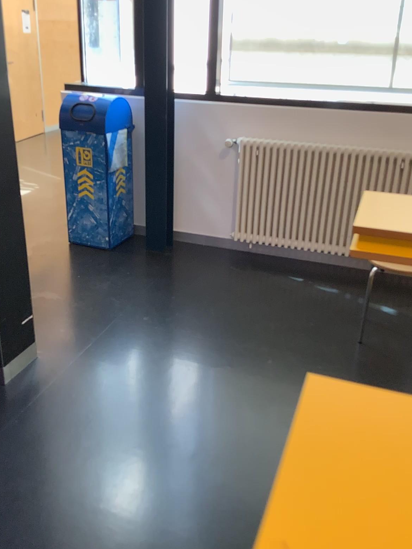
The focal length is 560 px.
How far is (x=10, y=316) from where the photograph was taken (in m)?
2.48

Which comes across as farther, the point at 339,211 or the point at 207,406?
the point at 339,211

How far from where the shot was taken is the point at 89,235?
13.2ft

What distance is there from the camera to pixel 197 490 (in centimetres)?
203

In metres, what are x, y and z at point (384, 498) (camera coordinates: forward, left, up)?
(0.85, -0.26, -0.33)

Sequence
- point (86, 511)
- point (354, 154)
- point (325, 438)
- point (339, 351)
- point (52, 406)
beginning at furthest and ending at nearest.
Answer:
1. point (354, 154)
2. point (339, 351)
3. point (52, 406)
4. point (86, 511)
5. point (325, 438)

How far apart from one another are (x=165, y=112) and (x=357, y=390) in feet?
9.60

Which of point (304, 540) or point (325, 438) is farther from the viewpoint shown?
point (325, 438)

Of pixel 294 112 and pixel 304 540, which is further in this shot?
pixel 294 112

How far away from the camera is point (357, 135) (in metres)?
3.57

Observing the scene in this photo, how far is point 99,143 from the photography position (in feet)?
12.6

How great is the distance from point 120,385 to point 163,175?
1714 mm

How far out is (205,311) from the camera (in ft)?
10.7

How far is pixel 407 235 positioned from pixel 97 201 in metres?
2.50

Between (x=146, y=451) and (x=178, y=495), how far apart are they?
0.26 m

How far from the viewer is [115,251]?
405 cm

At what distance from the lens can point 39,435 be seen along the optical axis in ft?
7.40

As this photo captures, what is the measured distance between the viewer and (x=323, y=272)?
381 centimetres

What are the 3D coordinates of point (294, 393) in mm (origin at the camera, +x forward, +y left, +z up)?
(2566, -401, -538)

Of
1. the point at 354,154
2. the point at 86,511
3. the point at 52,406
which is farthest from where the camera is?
the point at 354,154

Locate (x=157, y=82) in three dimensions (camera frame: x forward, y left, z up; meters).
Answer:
(3.56, 0.31, 1.25)

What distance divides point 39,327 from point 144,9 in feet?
6.82

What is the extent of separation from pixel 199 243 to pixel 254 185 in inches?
25.4
